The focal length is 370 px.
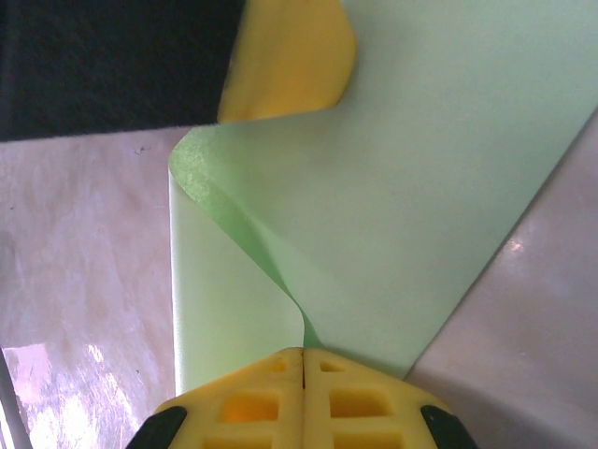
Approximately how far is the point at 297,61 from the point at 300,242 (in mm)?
49

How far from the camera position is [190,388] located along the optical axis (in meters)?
0.126

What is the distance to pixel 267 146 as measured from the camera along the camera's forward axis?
0.114m

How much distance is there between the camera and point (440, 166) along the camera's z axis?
82mm

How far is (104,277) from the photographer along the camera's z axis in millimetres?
168

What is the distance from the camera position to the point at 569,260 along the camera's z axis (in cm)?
6.6

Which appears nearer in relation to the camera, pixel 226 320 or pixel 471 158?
pixel 471 158

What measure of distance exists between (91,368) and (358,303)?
0.471ft

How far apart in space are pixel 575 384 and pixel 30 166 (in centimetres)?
29.5

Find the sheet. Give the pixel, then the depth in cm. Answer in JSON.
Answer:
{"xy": [420, 187], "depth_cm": 8.4}

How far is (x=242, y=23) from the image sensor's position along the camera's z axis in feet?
0.187

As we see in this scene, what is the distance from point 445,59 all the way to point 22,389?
0.896ft

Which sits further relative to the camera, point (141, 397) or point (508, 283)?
point (141, 397)

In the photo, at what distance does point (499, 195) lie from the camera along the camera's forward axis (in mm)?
74

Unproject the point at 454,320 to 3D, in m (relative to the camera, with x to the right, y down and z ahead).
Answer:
(0.033, 0.019, 0.077)

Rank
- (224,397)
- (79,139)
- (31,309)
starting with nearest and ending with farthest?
(224,397) → (79,139) → (31,309)

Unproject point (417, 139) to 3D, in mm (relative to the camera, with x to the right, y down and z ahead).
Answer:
(27, -21, 85)

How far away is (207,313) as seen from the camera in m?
0.123
